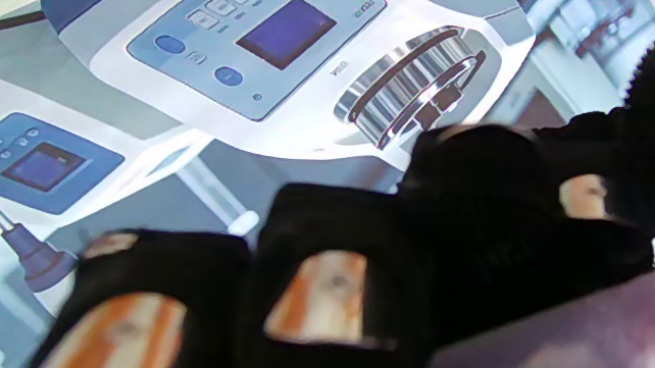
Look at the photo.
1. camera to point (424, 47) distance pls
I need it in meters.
about 0.875 m
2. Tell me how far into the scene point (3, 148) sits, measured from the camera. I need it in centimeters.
about 57.6 cm
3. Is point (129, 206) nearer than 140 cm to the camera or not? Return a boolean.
true
